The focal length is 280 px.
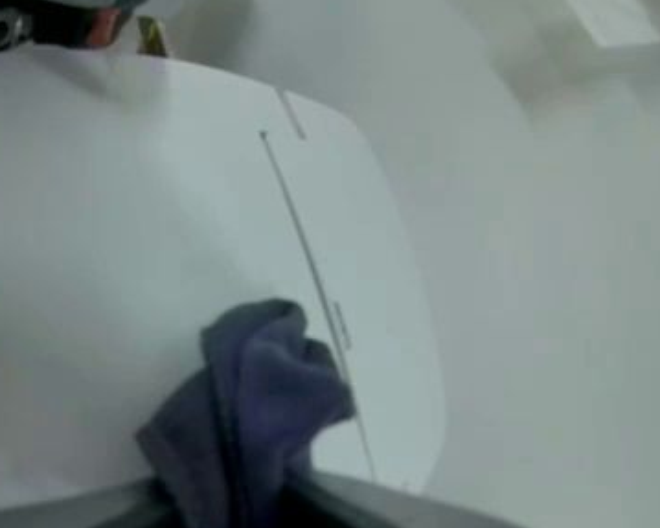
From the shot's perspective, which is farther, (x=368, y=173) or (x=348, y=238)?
(x=368, y=173)

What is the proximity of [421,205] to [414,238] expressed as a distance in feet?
0.164

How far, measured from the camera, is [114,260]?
0.261ft

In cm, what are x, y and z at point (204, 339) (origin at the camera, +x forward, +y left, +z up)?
(9.6, 4.7, -2.8)

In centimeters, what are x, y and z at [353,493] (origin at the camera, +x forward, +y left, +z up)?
(6.9, -1.2, -6.8)

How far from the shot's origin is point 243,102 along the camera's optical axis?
170mm

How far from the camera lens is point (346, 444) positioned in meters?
0.154

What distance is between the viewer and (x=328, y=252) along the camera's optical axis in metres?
0.188

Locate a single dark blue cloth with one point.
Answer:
[250,403]

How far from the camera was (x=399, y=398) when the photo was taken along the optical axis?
223 millimetres

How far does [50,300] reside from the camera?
5.8cm

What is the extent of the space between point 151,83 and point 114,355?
0.441 ft

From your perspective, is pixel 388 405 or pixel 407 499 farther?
pixel 388 405

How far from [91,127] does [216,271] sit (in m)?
0.082

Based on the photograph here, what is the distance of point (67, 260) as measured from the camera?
6.6 cm

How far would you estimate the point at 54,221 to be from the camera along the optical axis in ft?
0.215

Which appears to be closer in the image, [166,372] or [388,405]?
[166,372]

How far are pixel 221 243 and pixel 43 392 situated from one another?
93mm
